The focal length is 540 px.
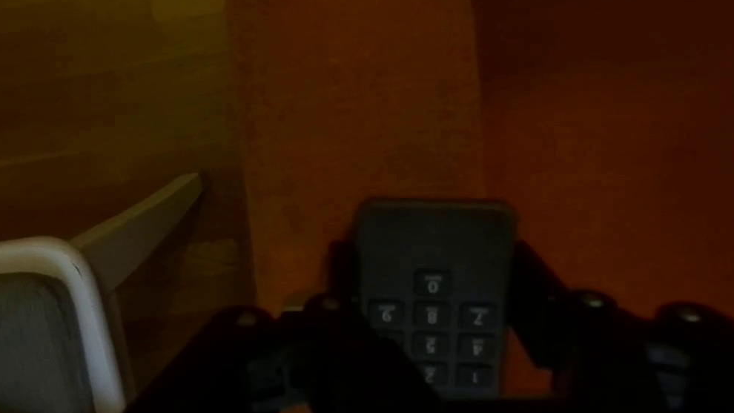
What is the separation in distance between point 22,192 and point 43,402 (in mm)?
569

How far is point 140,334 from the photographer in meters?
0.898

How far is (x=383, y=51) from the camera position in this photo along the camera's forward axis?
6.71 inches

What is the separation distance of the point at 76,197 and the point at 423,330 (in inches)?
33.16

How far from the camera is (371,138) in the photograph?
172mm

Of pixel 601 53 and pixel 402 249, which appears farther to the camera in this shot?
pixel 601 53

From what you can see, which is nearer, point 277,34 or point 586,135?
point 277,34

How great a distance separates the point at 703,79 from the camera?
37.6 centimetres

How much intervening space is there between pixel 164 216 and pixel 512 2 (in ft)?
1.505

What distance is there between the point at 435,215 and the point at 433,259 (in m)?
0.013

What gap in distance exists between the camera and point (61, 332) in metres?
0.397

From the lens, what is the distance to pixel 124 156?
83.7 cm

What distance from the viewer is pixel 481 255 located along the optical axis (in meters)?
0.153

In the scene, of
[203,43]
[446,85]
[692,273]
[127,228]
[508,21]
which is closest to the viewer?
[446,85]

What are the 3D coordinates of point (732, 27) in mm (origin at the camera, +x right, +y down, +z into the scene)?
(237, -117, 373)

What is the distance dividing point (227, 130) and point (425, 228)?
0.733 m

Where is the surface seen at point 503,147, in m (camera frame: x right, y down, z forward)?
(0.092, -0.041, 0.380)

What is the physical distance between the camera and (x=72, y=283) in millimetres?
407

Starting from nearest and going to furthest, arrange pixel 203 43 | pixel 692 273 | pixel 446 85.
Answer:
pixel 446 85 < pixel 692 273 < pixel 203 43

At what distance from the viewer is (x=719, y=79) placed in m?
0.376

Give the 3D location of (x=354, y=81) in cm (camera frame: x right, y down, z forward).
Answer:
(-0.4, -3.9, 16.9)

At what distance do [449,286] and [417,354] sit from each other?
0.023 meters

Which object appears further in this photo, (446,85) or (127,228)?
(127,228)
